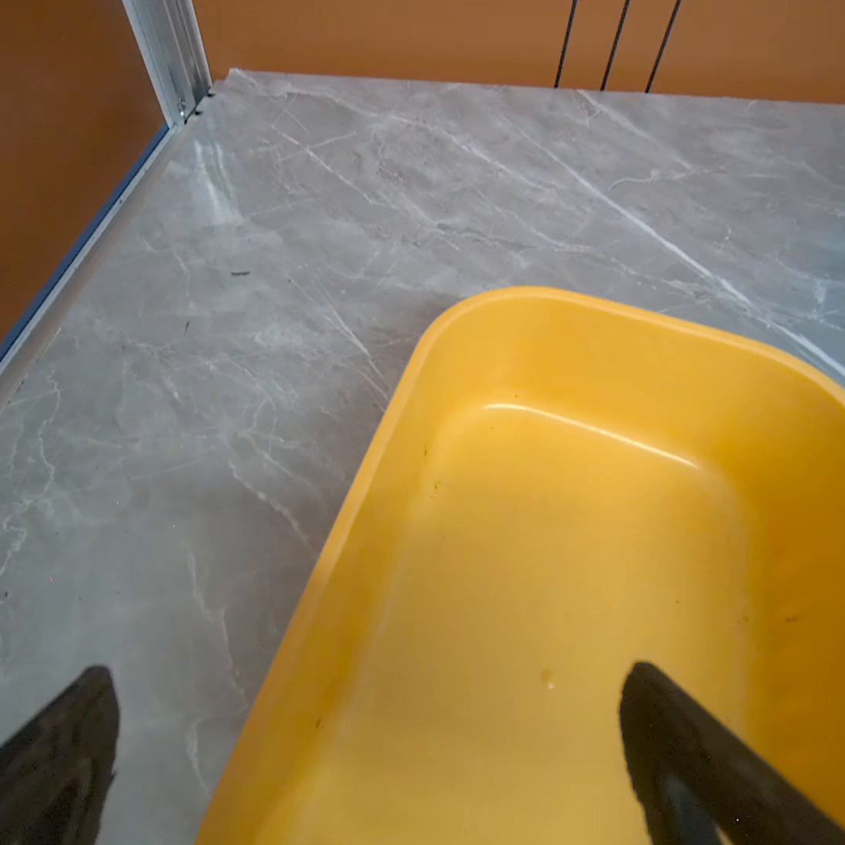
**Question:** What is the distance that the fingertips are from the yellow rounded plastic tray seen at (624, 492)? A rough figure will do.
**Answer:** From the end effector fingertips to the yellow rounded plastic tray it is 18cm.

